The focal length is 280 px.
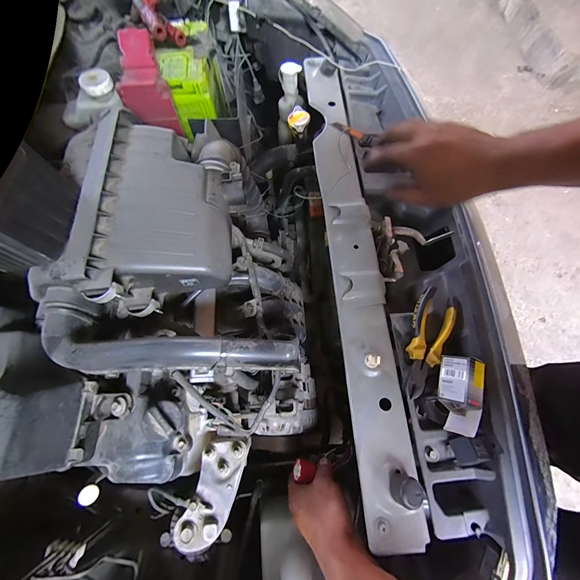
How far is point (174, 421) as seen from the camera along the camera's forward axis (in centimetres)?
35.8

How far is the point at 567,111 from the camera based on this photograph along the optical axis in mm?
1555

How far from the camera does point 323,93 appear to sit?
1.871ft

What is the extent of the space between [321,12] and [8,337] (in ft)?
2.762

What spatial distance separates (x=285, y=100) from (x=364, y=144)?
0.254 metres

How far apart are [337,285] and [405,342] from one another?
0.124 m

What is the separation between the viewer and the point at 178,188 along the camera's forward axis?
1.211ft

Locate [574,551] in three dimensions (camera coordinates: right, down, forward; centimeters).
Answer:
(39.5, 36.3, 38.5)

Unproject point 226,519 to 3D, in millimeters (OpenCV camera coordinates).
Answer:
(-90, 324, 391)

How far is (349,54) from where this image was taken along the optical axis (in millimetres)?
637

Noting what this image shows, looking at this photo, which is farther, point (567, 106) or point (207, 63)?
point (567, 106)

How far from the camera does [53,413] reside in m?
0.299

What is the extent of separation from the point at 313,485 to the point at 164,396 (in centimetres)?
24.3

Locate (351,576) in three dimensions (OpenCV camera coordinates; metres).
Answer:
(0.065, 0.300, 0.289)

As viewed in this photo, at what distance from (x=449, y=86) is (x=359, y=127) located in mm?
1631

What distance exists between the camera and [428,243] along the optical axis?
449 millimetres

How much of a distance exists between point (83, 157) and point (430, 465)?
1.972 ft

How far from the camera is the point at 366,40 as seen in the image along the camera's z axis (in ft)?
2.060

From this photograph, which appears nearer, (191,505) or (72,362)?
(72,362)

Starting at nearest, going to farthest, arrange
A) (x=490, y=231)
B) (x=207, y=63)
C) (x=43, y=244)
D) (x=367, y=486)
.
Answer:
(x=43, y=244) → (x=367, y=486) → (x=207, y=63) → (x=490, y=231)

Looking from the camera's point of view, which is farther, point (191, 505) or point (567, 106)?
point (567, 106)

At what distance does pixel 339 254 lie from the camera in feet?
1.422

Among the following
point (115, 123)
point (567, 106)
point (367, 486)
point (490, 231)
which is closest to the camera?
point (367, 486)
